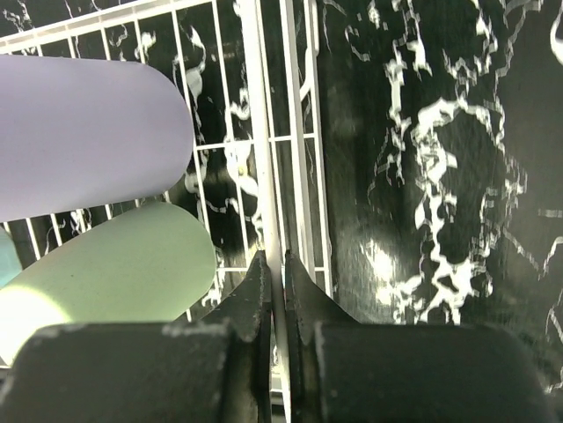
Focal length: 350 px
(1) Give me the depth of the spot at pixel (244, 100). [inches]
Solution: Estimated at 9.9 inches.
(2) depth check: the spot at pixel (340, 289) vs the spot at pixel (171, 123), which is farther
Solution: It's the spot at pixel (340, 289).
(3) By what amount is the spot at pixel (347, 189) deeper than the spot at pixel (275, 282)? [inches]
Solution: Looks like 5.1 inches.
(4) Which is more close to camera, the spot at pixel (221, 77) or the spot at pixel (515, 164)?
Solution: It's the spot at pixel (515, 164).
